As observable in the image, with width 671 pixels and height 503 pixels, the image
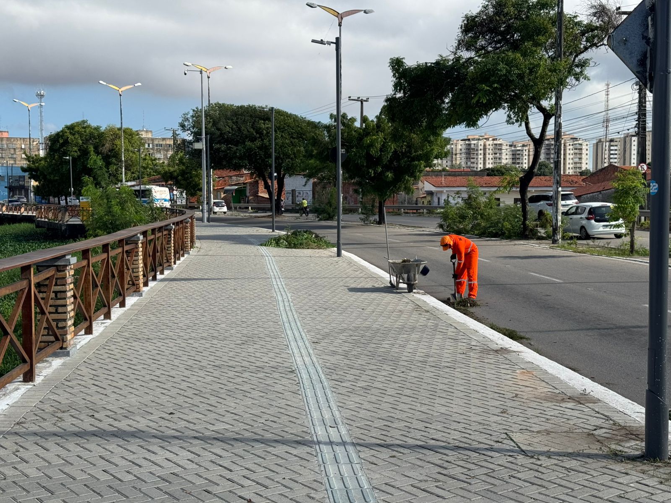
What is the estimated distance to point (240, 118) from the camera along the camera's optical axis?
6094 cm

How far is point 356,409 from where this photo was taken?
5918 mm

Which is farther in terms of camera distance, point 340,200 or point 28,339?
point 340,200

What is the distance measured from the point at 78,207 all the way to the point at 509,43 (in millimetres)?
32362

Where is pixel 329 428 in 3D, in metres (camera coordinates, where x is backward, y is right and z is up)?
(-5.39, -0.04, -1.31)

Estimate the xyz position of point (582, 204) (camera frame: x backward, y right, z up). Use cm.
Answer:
(-2872, 969, 184)

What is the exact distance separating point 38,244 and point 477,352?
37.7m

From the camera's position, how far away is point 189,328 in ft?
31.8

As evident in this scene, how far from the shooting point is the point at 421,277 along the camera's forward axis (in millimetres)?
16359

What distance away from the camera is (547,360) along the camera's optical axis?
793 centimetres

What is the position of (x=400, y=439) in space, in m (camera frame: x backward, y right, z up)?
(-5.14, 0.46, -1.33)

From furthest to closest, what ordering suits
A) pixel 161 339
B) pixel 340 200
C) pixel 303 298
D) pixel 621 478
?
pixel 340 200
pixel 303 298
pixel 161 339
pixel 621 478

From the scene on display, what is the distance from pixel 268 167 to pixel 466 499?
57.9 metres

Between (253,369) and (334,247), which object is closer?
(253,369)

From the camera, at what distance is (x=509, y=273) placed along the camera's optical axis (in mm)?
17327

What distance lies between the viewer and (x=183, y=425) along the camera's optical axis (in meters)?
5.45

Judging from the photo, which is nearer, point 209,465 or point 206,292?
point 209,465

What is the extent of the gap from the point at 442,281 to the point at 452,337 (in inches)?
269

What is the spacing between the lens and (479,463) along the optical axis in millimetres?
4695

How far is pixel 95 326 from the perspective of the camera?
31.8ft

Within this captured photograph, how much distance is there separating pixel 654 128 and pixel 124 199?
71.5 ft

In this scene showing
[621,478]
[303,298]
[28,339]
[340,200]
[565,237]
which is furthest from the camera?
[565,237]

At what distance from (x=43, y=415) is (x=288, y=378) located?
7.25 feet
